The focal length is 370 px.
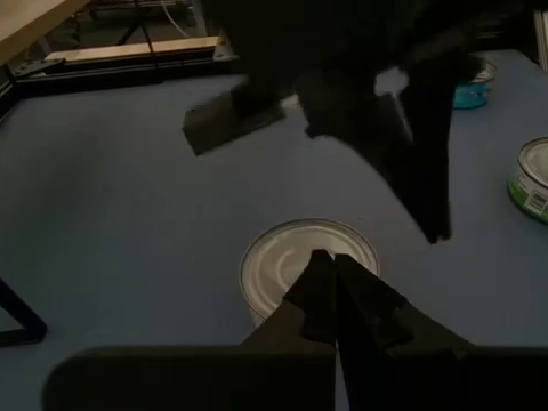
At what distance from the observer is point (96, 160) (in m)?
0.412

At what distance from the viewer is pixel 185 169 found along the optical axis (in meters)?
0.380

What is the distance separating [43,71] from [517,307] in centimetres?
66.8

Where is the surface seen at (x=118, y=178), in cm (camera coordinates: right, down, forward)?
(-15.4, -2.7, 38.1)

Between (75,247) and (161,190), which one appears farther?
(161,190)

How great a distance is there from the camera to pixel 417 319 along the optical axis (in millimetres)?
66

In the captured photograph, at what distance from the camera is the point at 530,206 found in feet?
0.873

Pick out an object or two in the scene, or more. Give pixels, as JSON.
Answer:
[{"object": "silver-topped tin", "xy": [275, 265]}]

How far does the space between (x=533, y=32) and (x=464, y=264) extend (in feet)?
1.394

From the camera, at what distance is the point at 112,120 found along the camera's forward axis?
0.480m

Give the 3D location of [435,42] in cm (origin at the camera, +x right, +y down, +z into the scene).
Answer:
(5.7, -5.7, 12.5)

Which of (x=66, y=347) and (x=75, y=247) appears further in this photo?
(x=75, y=247)

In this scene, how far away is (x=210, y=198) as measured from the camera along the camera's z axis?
0.342m

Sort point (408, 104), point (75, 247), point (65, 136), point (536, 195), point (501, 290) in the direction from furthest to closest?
point (65, 136) → point (75, 247) → point (536, 195) → point (501, 290) → point (408, 104)

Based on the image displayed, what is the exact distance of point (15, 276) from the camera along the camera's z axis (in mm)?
299

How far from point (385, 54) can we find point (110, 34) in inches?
151.46

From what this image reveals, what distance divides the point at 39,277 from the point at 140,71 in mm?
357

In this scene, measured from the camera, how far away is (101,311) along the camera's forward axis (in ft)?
0.866
